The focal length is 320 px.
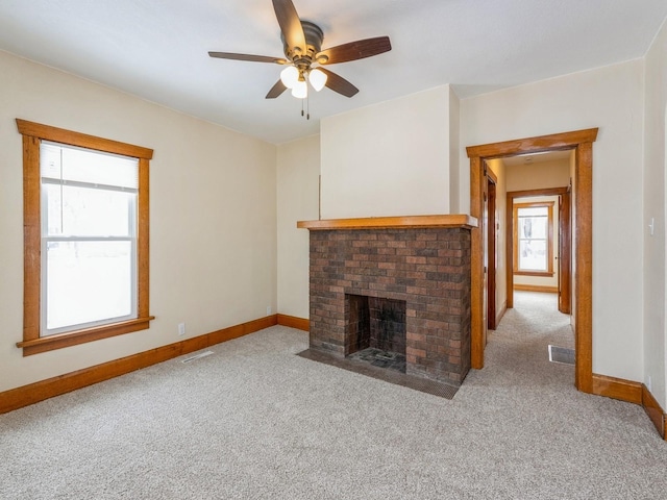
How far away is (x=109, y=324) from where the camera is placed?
2.95 m

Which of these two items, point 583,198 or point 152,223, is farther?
point 152,223

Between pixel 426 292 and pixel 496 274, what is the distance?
2.58 meters

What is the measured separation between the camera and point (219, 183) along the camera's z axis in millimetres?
3939

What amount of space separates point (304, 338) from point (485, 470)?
8.72ft

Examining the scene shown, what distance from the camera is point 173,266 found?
11.4 feet

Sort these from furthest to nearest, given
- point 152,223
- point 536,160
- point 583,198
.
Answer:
point 536,160 → point 152,223 → point 583,198

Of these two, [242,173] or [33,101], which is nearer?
[33,101]

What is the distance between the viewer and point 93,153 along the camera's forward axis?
2863 mm

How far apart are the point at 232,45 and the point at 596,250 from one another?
3.22m

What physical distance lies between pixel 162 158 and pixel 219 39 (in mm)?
1600

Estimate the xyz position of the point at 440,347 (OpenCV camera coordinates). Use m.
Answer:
(0.94, 0.86, 2.82)

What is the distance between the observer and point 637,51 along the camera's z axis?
2.37m

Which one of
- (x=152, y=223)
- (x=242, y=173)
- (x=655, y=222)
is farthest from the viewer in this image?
(x=242, y=173)

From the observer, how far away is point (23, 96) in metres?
2.46

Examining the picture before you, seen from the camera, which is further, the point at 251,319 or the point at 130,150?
the point at 251,319

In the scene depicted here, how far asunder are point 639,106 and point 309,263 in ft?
11.0

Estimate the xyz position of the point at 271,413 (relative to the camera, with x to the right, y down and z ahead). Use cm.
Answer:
(-45, 119, 235)

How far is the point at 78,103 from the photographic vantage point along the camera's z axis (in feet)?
9.03

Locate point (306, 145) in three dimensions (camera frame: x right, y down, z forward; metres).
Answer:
(-0.37, -1.44, 4.43)

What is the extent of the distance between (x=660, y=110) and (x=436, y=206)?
1.57 metres

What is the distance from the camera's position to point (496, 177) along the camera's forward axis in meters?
4.72

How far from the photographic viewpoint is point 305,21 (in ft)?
6.72
